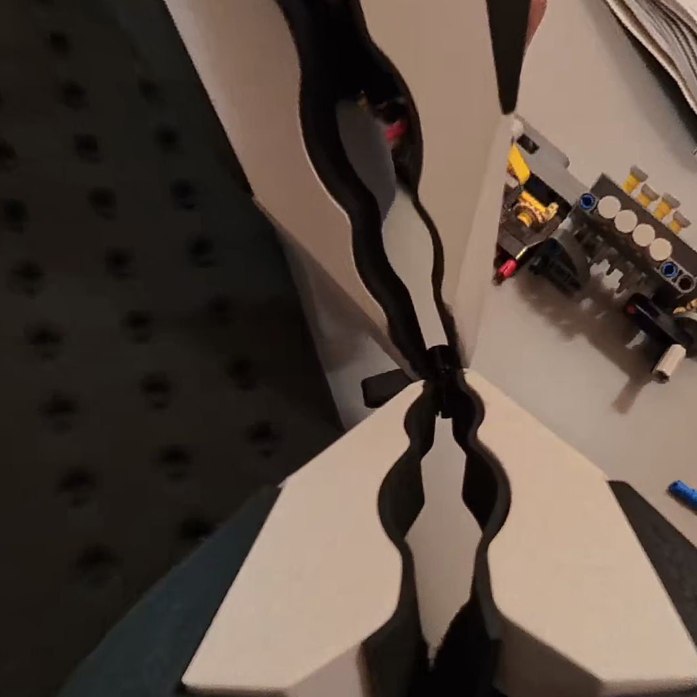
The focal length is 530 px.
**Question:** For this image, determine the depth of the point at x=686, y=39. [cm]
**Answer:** 26.2 cm

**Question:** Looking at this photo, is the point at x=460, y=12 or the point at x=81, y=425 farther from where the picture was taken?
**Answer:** the point at x=81, y=425

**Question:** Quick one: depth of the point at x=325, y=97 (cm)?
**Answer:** 14.2 cm

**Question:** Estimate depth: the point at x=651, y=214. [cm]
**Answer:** 20.0 cm

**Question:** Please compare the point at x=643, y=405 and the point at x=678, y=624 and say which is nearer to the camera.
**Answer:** the point at x=678, y=624

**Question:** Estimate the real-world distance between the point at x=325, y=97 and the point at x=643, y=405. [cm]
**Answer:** 15.9 cm

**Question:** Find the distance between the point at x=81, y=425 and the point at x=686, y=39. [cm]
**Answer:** 31.0 cm

